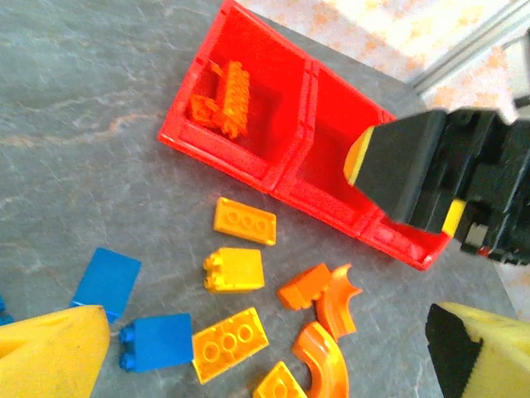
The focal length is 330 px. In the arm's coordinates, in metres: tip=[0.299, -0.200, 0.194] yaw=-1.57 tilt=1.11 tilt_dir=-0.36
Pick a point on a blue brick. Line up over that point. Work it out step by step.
Blue brick: pixel (108, 282)
Spot straight below the gripper: (129, 361)
Gap right in the image ≈ -0.024 m
Gap up in the image ≈ 0.046 m
Image right, in the arm's axes = (cos(yaw), sin(yaw)) = (cos(-1.57), sin(-1.57)) = (0.001, -1.000)
Image up, in the arm's axes = (-sin(yaw), cos(yaw)) = (1.000, 0.001)
Move = gap right × image right + gap up × image up = -0.024 × (0.001, -1.000) + 0.046 × (1.000, 0.001) = (0.046, 0.024) m
New position = tip + move = (0.299, -0.200) + (0.046, 0.024) = (0.345, -0.176) m
Length of the move = √(0.046² + 0.024²) = 0.052 m
Lined up before the move (within 0.02 m)? 0.052 ≥ 0.02, so no
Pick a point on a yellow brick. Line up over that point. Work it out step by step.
Yellow brick: pixel (234, 269)
Spot straight below the gripper: (129, 361)
Gap right in the image ≈ 0.069 m
Gap up in the image ≈ 0.072 m
Image right, in the arm's axes = (cos(yaw), sin(yaw)) = (cos(-1.57), sin(-1.57)) = (0.001, -1.000)
Image up, in the arm's axes = (-sin(yaw), cos(yaw)) = (1.000, 0.001)
Move = gap right × image right + gap up × image up = 0.069 × (0.001, -1.000) + 0.072 × (1.000, 0.001) = (0.072, -0.069) m
New position = tip + move = (0.299, -0.200) + (0.072, -0.069) = (0.371, -0.269) m
Length of the move = √(0.072² + (-0.069)²) = 0.100 m
Lined up before the move (within 0.02 m)? 0.100 ≥ 0.02, so no
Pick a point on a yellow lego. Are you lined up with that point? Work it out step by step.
Yellow lego: pixel (234, 339)
Spot straight below the gripper: (129, 361)
Gap right in the image ≈ 0.077 m
Gap up in the image ≈ 0.020 m
Image right, in the arm's axes = (cos(yaw), sin(yaw)) = (cos(-1.57), sin(-1.57)) = (0.001, -1.000)
Image up, in the arm's axes = (-sin(yaw), cos(yaw)) = (1.000, 0.001)
Move = gap right × image right + gap up × image up = 0.077 × (0.001, -1.000) + 0.020 × (1.000, 0.001) = (0.020, -0.077) m
New position = tip + move = (0.299, -0.200) + (0.020, -0.077) = (0.319, -0.277) m
Length of the move = √(0.020² + (-0.077)²) = 0.080 m
Lined up (within 0.02 m)? 0.080 ≥ 0.02, so no
